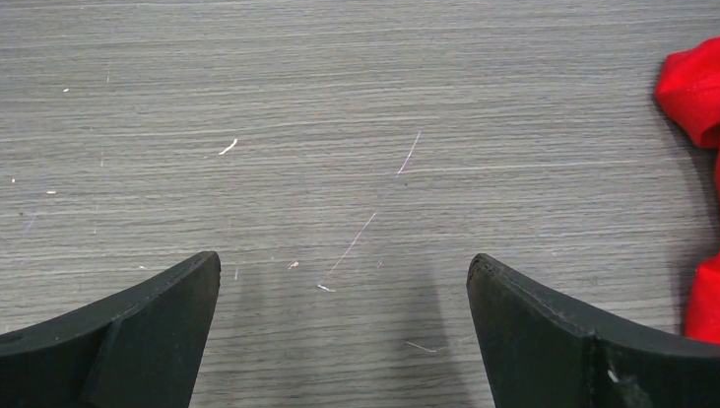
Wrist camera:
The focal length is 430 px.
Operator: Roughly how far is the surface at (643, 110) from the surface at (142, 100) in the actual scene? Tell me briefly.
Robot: Just about 27.3 cm.
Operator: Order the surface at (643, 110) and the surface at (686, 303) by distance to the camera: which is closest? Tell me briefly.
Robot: That's the surface at (686, 303).
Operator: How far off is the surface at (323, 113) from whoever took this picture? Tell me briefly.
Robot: The depth is 22.7 cm.
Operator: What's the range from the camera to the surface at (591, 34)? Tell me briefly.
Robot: Approximately 25.9 cm.
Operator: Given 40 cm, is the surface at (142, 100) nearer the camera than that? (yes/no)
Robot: yes
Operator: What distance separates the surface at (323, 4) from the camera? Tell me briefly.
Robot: Estimated at 26.4 cm.
